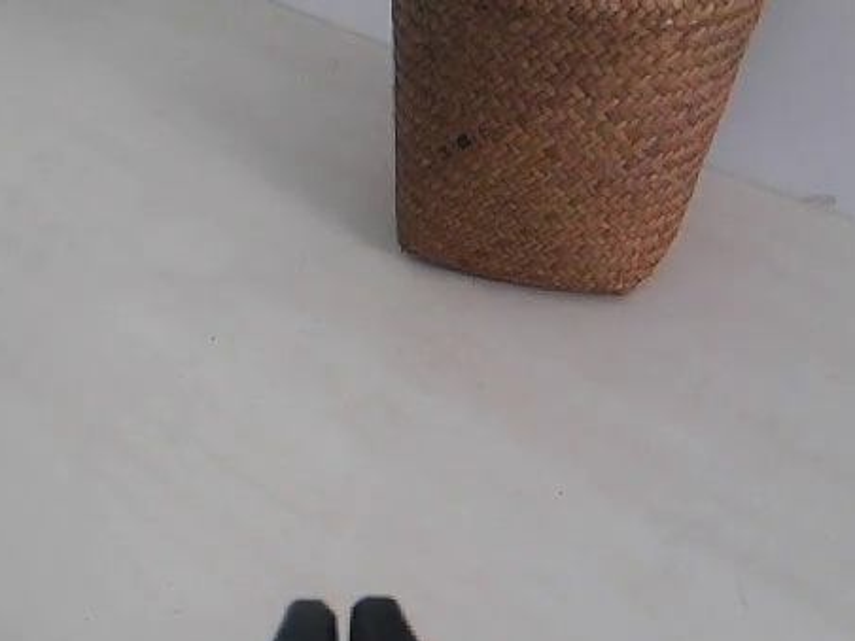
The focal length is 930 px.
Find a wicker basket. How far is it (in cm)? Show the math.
Position in the image: (564, 131)
Edge pixels: (396, 147), (710, 147)
Size in the image = 710 - 396 = 314 px
True size ~ 17.7 cm
Distance = focal length * true size / size in the image = 930 * 17.7 / 314 = 52.4 cm
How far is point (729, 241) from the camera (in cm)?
61.2
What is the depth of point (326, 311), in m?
0.567
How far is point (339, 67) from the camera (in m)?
0.803
